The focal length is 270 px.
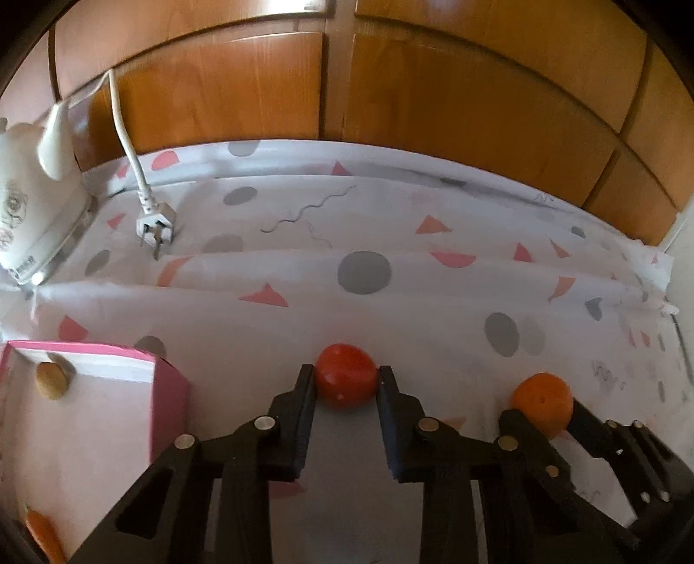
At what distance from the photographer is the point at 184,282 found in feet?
0.451

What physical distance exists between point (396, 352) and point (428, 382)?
0.078ft

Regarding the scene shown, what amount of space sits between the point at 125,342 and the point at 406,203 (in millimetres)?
227

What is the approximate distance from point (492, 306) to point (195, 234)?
8.68 inches

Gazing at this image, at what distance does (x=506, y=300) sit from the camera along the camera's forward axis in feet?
0.532

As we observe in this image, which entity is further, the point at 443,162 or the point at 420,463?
the point at 443,162

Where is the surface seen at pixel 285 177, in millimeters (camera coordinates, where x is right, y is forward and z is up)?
(-53, 218, 113)

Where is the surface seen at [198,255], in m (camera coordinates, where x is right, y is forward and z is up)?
(-0.093, 0.149, 0.029)

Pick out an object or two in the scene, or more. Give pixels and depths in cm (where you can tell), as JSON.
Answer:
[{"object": "pink box", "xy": [161, 391], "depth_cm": 8.4}, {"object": "orange", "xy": [542, 401], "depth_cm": 9.9}, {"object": "red tomato", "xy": [345, 374], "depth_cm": 10.7}, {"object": "white iron", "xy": [26, 208]}, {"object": "white patterned tablecloth", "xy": [391, 304], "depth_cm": 15.3}, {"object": "brown round fruit", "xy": [51, 381]}]

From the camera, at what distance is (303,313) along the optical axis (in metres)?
0.139

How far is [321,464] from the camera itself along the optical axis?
4.02 inches

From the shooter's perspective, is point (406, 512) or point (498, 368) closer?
point (406, 512)

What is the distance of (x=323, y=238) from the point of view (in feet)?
0.582

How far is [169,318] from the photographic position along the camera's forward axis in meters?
0.126

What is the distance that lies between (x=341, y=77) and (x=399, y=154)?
0.318 ft

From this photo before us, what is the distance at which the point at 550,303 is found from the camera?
16.6 cm

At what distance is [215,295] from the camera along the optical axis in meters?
0.135

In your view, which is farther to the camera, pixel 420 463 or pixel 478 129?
pixel 478 129
